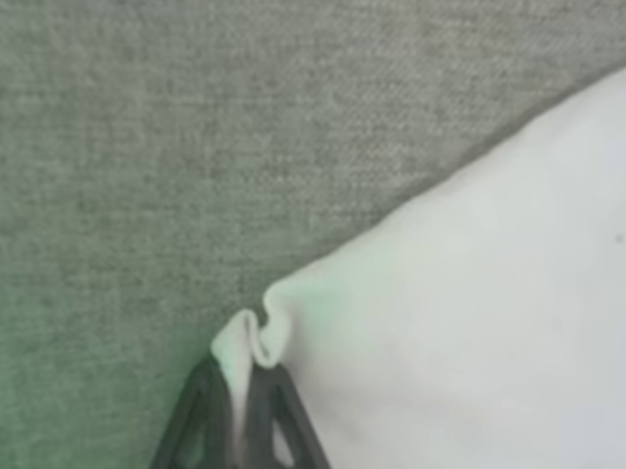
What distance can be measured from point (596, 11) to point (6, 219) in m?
0.09

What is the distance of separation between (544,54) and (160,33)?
5.6 centimetres

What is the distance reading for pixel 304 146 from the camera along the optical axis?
90 millimetres

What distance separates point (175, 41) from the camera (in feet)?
0.27

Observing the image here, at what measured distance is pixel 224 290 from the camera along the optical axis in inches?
3.42

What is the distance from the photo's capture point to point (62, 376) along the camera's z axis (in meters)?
0.08

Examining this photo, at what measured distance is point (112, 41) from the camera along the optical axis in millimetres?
79

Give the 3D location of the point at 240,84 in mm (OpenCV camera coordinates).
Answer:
(-9, -18, 86)

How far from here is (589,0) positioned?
10.6 cm

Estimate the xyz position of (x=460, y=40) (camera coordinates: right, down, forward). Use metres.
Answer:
(0.020, -0.026, 0.098)

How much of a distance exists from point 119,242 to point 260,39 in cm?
3.1

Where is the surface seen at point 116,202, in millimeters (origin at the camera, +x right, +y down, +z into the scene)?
(-24, -4, 80)

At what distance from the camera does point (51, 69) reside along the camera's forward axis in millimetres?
77

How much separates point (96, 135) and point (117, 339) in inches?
0.96

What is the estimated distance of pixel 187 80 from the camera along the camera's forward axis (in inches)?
3.26

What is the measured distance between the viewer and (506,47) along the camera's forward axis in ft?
0.33
